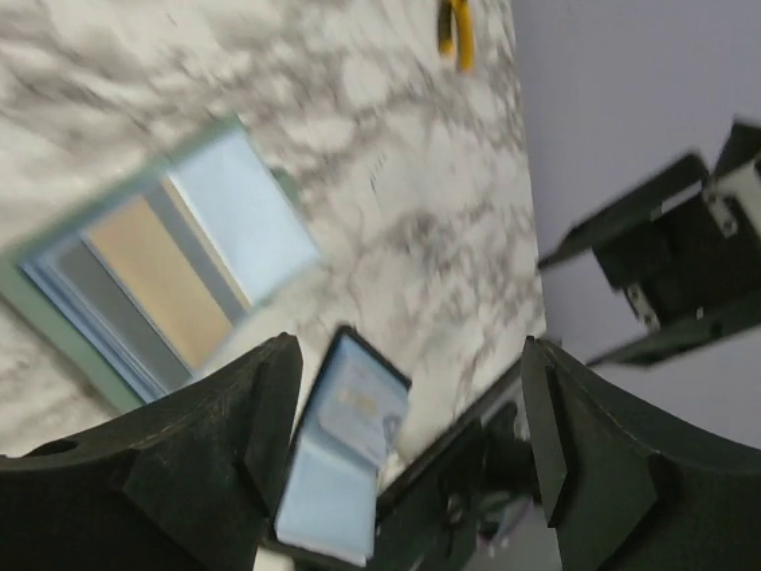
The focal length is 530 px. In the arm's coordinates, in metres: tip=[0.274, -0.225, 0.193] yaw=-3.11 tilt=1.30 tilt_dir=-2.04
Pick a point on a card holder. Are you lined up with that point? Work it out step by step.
Card holder: at (342, 438)
Going straight down, the gripper lands at: (97, 351)
Offset right in the image ≈ 0.176 m
Offset up in the image ≈ -0.061 m
Image right, in the arm's axes = (cos(yaw), sin(yaw)) = (cos(-3.11), sin(-3.11)) = (-1.000, -0.032)
Image up, in the arm's axes = (-sin(yaw), cos(yaw)) = (0.032, -1.000)
Move = offset right × image right + offset up × image up = 0.176 × (-1.000, -0.032) + (-0.061) × (0.032, -1.000) = (-0.178, 0.055) m
New position = tip + move = (0.274, -0.225) + (-0.178, 0.055) = (0.096, -0.170) m
Distance to move = √((-0.178)² + 0.055²) = 0.186 m
Lined up (within 0.02 m)? 0.186 ≥ 0.02, so no
